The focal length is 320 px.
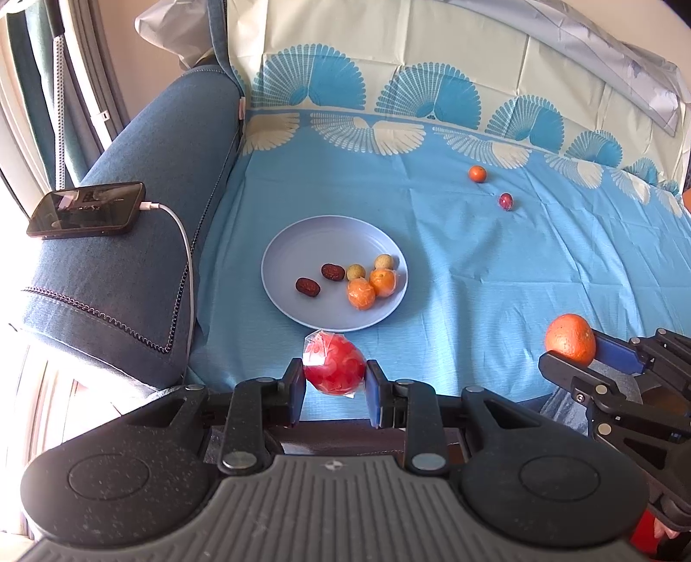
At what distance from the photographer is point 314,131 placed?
670mm

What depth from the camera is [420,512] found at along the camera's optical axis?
4.5cm

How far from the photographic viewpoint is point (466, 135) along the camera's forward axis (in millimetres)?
700

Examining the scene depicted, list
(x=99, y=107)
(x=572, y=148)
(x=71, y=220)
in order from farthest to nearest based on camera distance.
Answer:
(x=572, y=148) → (x=99, y=107) → (x=71, y=220)

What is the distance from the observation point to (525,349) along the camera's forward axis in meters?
0.395

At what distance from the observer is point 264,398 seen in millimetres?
101

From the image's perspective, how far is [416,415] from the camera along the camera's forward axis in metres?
0.081

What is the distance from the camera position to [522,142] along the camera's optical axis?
71.9 cm

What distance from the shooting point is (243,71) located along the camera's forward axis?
0.579m

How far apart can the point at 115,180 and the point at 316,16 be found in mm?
541

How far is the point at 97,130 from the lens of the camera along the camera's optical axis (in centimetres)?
58.7

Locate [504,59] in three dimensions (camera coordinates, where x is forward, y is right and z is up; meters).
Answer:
(0.562, 0.413, 0.565)

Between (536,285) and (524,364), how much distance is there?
0.499ft

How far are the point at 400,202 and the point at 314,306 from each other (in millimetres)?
268

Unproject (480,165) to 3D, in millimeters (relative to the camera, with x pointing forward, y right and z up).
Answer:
(642, 325, 282)

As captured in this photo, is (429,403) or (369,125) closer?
(429,403)

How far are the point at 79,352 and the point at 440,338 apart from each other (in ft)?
1.356

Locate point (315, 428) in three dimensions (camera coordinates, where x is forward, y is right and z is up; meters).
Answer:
(0.342, -0.024, -0.158)

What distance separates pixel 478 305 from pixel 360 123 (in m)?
0.506

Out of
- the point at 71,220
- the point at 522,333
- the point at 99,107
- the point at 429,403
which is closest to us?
the point at 429,403

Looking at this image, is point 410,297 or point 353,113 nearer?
point 410,297

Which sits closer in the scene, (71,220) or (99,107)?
(71,220)

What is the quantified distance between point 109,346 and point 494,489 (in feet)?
1.013
